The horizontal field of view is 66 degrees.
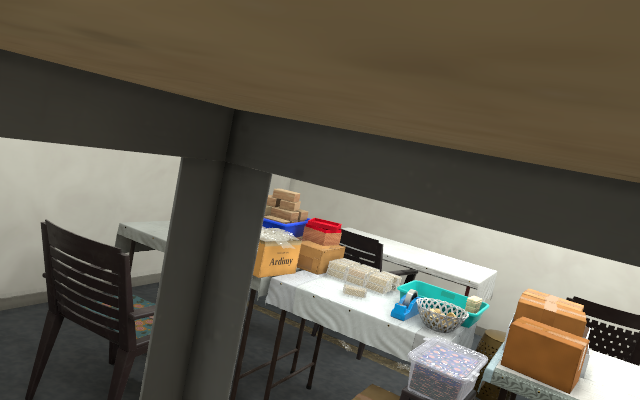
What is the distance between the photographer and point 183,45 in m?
0.076

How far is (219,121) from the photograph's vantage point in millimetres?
292

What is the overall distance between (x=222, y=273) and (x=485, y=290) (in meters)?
3.550

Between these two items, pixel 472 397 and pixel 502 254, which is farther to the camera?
pixel 502 254

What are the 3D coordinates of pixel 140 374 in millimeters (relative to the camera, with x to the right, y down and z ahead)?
(-985, 958, 2697)

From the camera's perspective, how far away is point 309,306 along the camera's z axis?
231.4 centimetres

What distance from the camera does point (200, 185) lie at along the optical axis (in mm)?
294

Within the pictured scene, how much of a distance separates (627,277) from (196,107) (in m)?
4.566

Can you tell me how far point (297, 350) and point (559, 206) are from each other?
298.3 centimetres

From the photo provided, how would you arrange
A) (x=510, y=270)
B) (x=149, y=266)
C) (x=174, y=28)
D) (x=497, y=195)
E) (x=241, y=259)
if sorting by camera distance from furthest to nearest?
(x=510, y=270) > (x=149, y=266) > (x=241, y=259) > (x=497, y=195) > (x=174, y=28)

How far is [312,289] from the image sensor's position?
236.9 cm

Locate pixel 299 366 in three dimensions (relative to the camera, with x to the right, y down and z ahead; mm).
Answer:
(-133, 1079, 3184)

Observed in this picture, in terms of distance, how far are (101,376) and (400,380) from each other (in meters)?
1.847

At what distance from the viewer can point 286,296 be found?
238.0 cm

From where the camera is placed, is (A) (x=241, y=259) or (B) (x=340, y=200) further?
(B) (x=340, y=200)

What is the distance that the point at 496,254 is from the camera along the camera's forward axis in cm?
449.4

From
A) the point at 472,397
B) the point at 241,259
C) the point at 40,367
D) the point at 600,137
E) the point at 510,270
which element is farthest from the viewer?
the point at 510,270

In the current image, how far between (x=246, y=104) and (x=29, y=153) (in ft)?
10.954

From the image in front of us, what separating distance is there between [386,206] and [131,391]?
123.63 inches

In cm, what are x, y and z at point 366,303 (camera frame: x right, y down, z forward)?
(22.0, 48.9, 232.3)

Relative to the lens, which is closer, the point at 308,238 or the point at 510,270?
the point at 308,238

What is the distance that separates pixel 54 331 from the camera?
228.2cm

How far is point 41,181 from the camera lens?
10.322 feet
